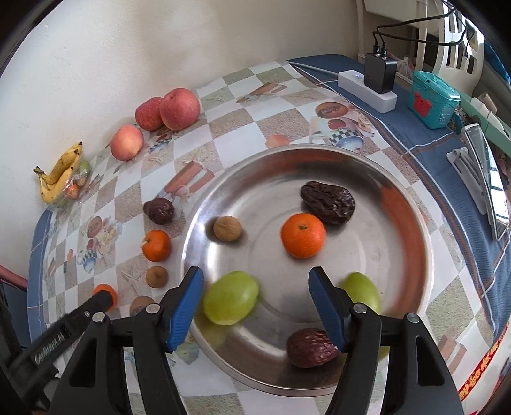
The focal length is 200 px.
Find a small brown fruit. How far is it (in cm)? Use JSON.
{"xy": [227, 227], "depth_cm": 18.3}
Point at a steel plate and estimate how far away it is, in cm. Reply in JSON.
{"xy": [412, 220], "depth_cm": 13.6}
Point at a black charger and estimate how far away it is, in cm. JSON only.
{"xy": [380, 73], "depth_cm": 18.6}
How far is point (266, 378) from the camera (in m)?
0.113
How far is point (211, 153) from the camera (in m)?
0.252
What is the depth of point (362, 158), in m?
0.169
